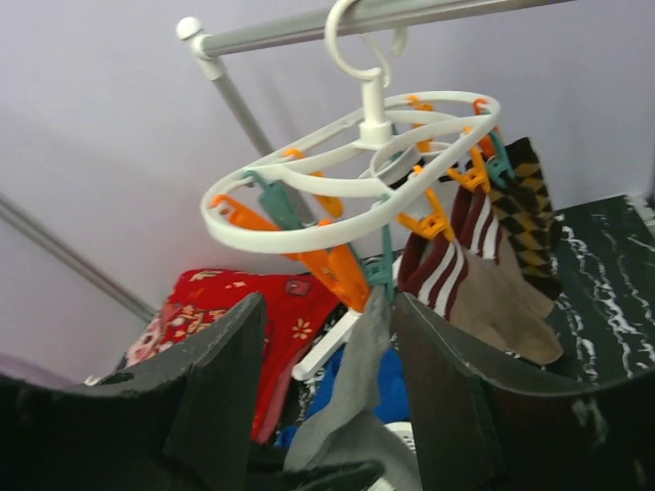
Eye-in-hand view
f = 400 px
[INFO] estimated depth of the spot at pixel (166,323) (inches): 30.1
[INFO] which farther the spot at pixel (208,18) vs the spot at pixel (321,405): spot at pixel (321,405)
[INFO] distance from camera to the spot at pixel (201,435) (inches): 3.1
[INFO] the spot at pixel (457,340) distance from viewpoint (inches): 3.8
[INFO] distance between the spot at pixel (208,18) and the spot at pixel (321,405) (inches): 24.5
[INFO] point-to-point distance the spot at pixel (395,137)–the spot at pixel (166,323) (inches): 25.0
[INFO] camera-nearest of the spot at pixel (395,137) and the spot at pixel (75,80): spot at pixel (395,137)
